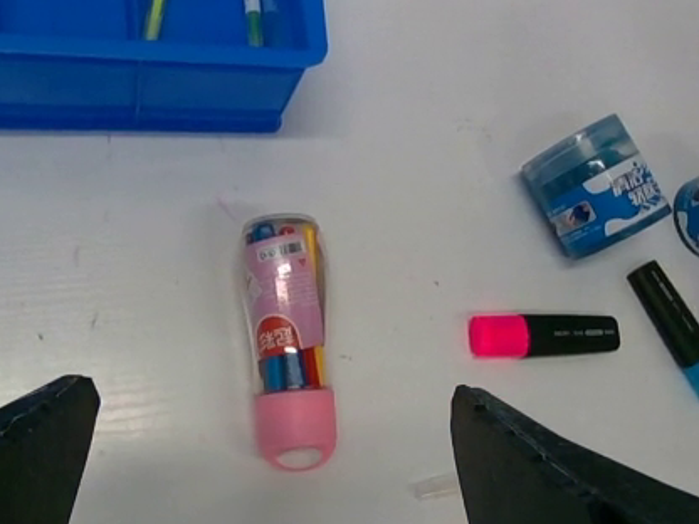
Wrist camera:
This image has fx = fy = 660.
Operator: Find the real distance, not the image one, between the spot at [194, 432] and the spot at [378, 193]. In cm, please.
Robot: approx 18.5 centimetres
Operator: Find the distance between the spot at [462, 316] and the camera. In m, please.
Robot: Roughly 0.419 metres from the viewpoint.
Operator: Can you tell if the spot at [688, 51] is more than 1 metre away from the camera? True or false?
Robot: false
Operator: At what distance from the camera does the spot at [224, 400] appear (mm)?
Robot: That's 356 millimetres.
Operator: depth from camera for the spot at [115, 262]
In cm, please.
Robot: 35.7 centimetres, roughly.
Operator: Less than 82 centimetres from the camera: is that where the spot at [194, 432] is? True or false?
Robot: true
